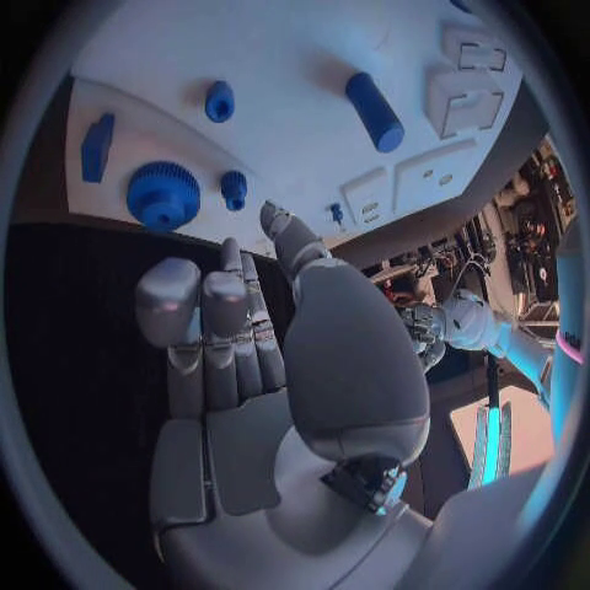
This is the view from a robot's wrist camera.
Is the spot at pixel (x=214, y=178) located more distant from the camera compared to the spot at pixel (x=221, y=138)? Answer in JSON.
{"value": true}

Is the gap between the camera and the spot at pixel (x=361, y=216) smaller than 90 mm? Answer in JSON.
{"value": false}

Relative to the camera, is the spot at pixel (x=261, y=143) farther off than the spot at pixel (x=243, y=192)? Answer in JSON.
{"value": false}

